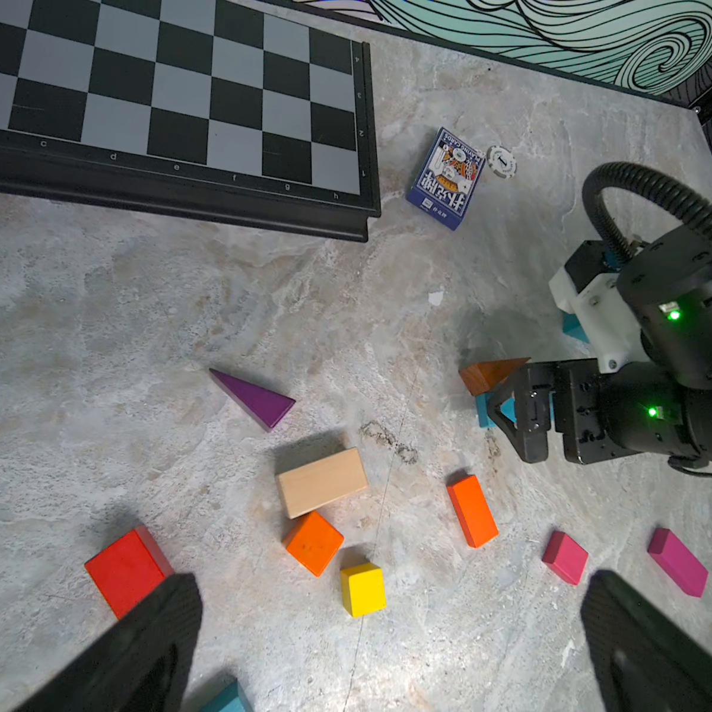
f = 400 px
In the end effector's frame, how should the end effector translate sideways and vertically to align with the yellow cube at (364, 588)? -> 1.6 cm left, 16.5 cm down
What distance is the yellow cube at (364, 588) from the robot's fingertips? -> 20.3 cm
